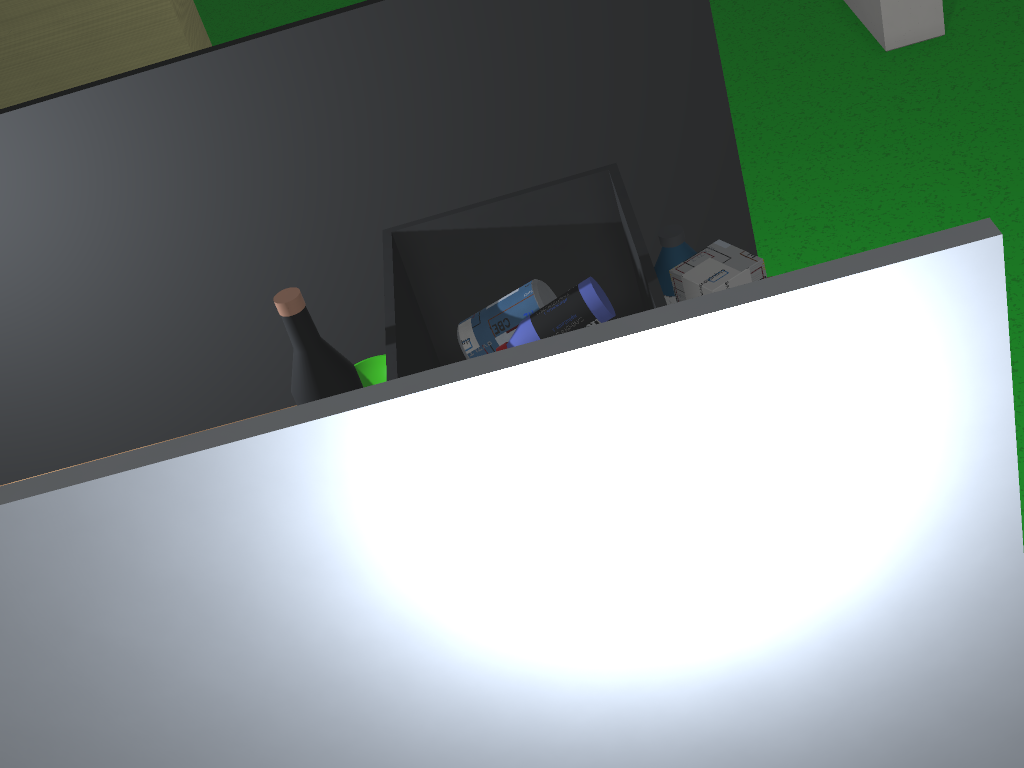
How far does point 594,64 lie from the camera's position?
1.788 m

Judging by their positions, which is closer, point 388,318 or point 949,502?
point 949,502

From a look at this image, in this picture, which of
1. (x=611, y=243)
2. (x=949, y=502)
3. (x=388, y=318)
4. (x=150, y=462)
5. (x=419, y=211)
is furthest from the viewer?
(x=419, y=211)

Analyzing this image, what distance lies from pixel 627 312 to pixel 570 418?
3.184ft

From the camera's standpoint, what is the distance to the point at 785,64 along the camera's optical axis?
369.0 centimetres

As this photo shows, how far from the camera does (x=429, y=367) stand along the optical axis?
167.9 centimetres

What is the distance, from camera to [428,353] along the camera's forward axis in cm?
170.6

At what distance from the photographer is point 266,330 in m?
1.980

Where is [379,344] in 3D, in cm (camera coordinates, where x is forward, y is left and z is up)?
(200.9, 19.6, 5.8)

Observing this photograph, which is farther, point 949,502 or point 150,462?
point 949,502

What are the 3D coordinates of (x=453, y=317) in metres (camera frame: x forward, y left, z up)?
(1.754, 0.075, 0.086)

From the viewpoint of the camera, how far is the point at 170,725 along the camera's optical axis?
94.0 centimetres

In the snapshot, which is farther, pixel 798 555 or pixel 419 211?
pixel 419 211

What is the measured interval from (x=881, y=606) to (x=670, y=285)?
0.725m

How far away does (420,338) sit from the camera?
5.480ft

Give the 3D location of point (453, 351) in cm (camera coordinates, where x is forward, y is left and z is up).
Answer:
(178.3, 7.7, 4.3)

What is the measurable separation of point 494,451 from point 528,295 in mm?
699

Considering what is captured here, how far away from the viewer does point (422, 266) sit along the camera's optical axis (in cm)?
170.7

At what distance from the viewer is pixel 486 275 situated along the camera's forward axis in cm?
172.3

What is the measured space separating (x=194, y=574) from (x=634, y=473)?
0.286 m

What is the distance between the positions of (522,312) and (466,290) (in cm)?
23.7

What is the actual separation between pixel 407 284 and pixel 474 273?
0.090 metres

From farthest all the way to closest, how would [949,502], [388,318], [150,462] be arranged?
[388,318], [949,502], [150,462]
